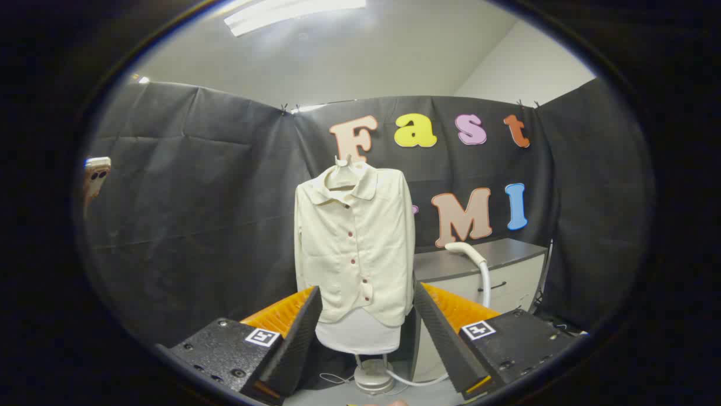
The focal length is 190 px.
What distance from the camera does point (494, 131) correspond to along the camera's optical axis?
2.873ft

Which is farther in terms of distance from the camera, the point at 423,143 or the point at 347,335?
the point at 423,143

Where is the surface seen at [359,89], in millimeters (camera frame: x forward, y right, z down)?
(1651, -26, -1345)

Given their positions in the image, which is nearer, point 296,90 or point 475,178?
point 475,178

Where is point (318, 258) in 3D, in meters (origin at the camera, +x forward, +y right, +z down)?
(0.613, -0.143, 0.211)

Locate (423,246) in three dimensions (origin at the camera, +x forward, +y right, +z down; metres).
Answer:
(0.926, 0.319, 0.254)

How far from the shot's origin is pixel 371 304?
0.541 meters

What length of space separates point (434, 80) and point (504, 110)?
3.951 ft

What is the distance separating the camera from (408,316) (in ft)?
1.813

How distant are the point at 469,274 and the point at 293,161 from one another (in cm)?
97.7

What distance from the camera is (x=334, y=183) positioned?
2.170ft

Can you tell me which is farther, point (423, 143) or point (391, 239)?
point (423, 143)

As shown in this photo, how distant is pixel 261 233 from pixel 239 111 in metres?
0.672

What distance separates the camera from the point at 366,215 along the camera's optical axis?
23.79 inches

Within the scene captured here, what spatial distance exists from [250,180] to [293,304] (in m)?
0.767

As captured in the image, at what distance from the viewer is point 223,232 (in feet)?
1.894

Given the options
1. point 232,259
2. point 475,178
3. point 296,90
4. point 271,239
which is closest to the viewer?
point 232,259

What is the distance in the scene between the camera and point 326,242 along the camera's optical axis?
24.38 inches

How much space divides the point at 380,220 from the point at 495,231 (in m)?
0.734

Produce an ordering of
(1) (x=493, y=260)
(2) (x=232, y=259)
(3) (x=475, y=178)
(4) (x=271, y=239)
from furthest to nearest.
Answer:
1. (3) (x=475, y=178)
2. (4) (x=271, y=239)
3. (2) (x=232, y=259)
4. (1) (x=493, y=260)

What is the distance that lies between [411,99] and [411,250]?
0.973 m

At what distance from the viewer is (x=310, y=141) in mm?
1029

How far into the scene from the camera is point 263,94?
5.117ft
